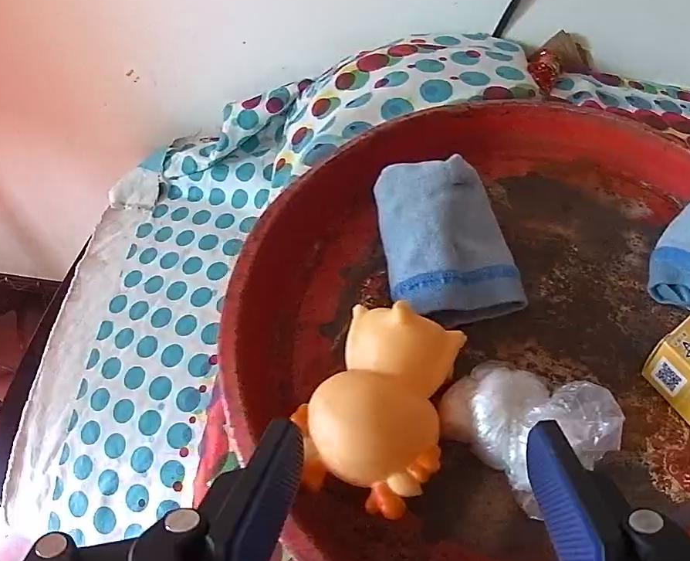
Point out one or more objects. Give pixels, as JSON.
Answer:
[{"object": "plastic bag", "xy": [529, 416]}]

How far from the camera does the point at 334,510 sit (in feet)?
0.560

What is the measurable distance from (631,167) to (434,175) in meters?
0.159

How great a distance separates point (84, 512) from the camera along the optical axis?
0.333 m

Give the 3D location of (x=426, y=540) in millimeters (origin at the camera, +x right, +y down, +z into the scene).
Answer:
(30, 104, 168)

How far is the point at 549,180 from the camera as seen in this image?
289 millimetres

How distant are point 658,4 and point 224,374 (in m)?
0.465

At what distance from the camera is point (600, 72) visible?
39.1cm

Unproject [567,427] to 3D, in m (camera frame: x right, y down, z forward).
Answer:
(0.078, 0.052, 0.149)

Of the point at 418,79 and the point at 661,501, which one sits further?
the point at 418,79

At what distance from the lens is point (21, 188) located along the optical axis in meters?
0.777

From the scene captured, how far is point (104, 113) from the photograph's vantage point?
1.941 feet

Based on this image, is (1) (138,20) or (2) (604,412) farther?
(1) (138,20)

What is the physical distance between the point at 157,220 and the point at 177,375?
0.224 meters

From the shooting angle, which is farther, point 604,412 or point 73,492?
point 73,492

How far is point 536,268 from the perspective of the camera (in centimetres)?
24.6

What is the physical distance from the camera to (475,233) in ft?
0.758

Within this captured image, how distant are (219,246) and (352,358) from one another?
1.159 ft
